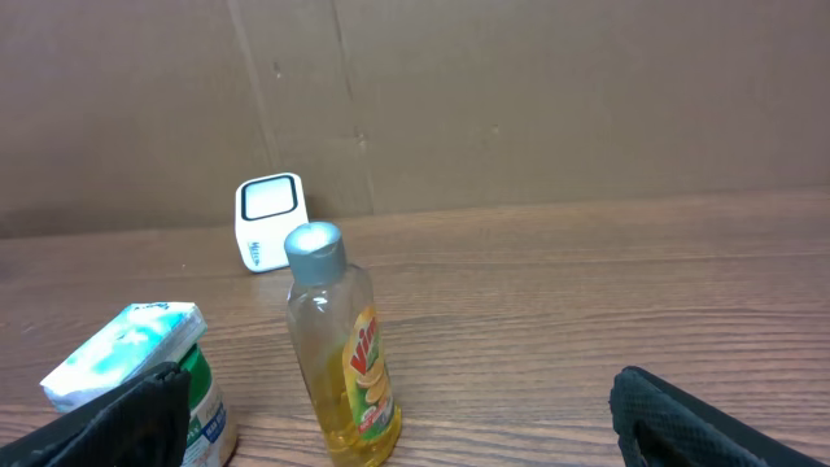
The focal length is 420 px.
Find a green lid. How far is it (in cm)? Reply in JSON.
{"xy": [200, 388], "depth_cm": 26.5}
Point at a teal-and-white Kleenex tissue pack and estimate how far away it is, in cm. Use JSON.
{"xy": [151, 335], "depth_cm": 24.9}
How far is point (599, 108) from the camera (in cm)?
53.8
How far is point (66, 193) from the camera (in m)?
0.755
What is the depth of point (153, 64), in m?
0.612
